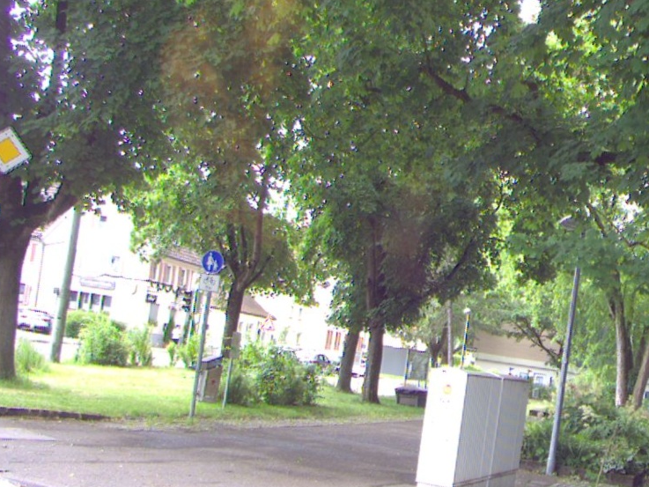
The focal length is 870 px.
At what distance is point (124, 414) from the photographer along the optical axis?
15.0 meters

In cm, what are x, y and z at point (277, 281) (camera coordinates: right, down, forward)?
(-158, 135, 3256)

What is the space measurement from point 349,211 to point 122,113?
7757 mm

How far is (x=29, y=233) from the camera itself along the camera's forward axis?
17011 mm

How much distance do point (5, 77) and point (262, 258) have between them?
678 inches

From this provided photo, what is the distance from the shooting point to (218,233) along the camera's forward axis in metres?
31.1

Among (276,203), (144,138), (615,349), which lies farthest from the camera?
(615,349)

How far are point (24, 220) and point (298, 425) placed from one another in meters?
6.11

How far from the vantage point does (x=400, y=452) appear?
47.7 feet

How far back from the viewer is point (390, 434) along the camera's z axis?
17669 mm

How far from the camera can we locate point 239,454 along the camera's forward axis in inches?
456

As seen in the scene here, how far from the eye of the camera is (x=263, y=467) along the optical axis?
10.7m

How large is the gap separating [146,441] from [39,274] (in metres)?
54.7

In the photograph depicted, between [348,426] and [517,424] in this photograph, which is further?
[348,426]

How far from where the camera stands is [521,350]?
6998 cm

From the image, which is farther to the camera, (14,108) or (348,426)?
(348,426)

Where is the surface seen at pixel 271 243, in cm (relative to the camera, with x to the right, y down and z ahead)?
(-187, 4, 3422)

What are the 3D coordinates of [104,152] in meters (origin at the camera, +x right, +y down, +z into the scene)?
(-3.50, -1.38, 15.71)

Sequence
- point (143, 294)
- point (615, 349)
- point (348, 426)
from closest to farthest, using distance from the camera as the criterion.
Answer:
point (348, 426)
point (615, 349)
point (143, 294)

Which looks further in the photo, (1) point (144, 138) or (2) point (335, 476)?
(1) point (144, 138)

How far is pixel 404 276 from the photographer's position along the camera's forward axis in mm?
26901

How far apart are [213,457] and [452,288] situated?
1771 centimetres

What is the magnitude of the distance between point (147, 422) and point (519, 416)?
23.5 feet
